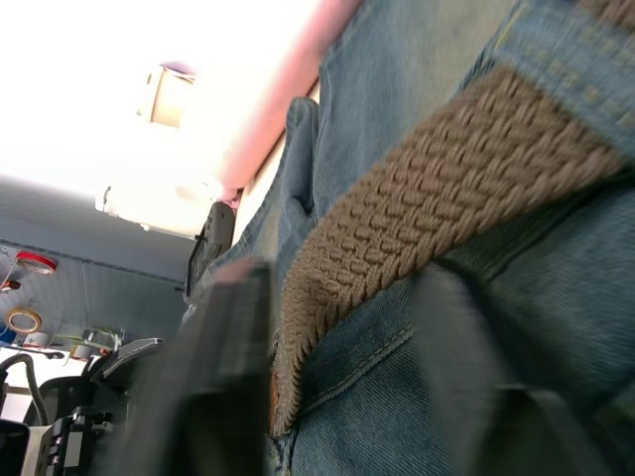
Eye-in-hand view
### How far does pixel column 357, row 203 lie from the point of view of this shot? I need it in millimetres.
91 mm

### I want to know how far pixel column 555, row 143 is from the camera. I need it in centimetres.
7.0 cm

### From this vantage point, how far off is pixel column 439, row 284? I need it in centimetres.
8.1 cm

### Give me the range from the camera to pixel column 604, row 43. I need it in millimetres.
68 mm

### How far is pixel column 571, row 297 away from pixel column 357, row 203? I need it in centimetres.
4.7 cm

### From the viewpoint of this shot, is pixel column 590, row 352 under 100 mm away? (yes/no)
Yes

